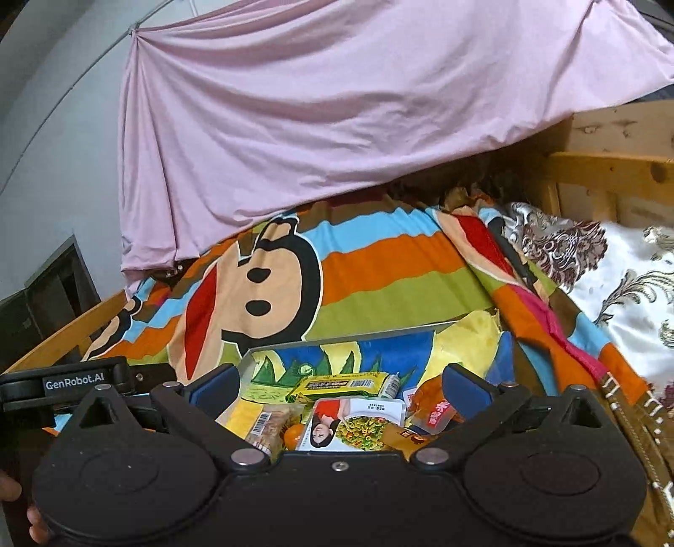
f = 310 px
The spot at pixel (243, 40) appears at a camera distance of 22.9 inches.
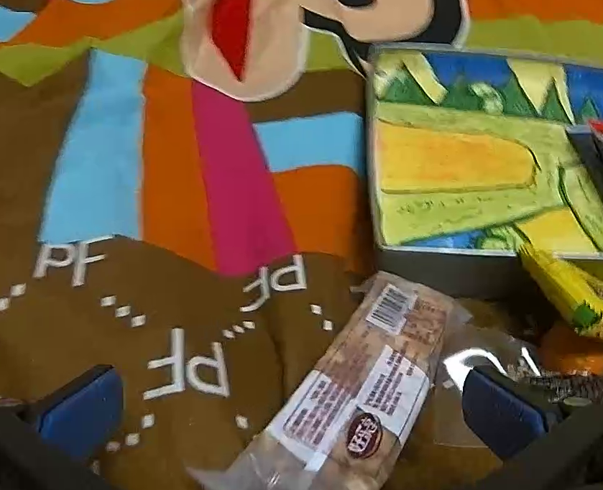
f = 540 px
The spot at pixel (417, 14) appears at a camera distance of 18.5 inches.
